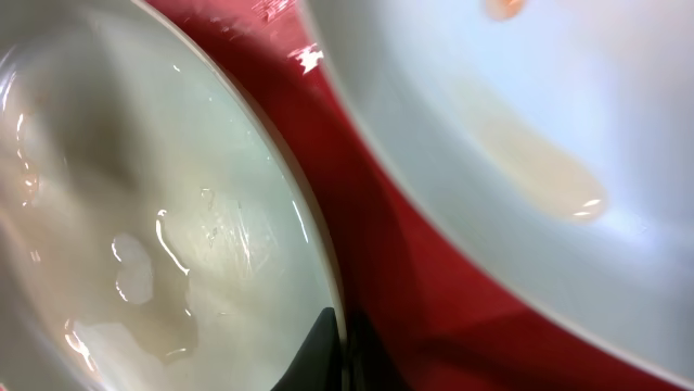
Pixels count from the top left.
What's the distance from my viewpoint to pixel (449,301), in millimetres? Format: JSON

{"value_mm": 88}

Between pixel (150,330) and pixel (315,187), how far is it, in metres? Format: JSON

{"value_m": 0.08}

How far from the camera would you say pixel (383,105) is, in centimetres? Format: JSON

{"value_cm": 8}

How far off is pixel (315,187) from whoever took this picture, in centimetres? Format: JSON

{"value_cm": 9}

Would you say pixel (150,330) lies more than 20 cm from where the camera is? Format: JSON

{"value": false}

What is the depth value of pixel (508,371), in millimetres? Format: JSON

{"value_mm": 87}

